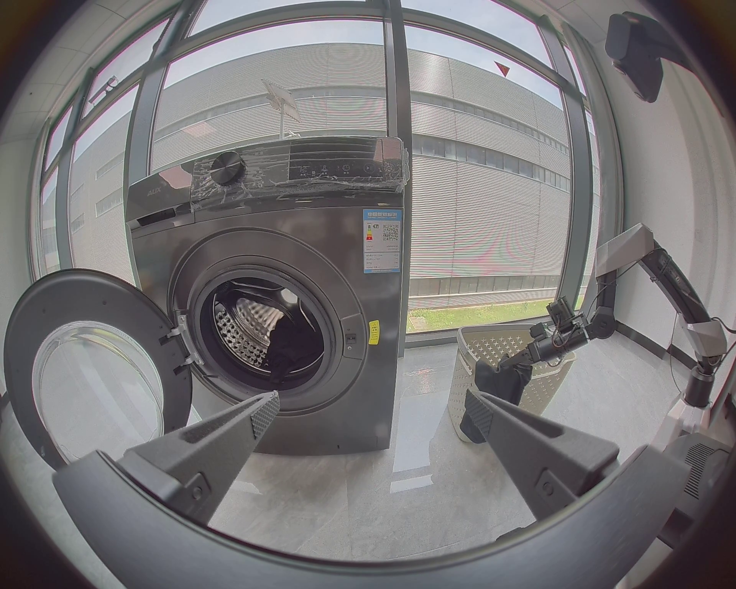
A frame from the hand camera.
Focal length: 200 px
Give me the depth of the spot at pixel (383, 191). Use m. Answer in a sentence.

The spot at pixel (383, 191) has a depth from the camera of 0.305 meters.

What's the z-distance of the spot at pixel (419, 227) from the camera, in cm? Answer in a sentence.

From where the picture was taken, the spot at pixel (419, 227) is about 95.2 centimeters away.

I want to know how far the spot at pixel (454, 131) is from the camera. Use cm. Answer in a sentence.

From where the picture was taken, the spot at pixel (454, 131) is about 79.8 centimeters away.

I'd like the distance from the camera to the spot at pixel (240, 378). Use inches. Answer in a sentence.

The spot at pixel (240, 378) has a depth from the camera of 16.4 inches.

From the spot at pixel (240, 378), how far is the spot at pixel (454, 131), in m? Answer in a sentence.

From the spot at pixel (240, 378) to the spot at pixel (454, 131) it is 1.345 meters.

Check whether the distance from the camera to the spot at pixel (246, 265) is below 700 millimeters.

Yep

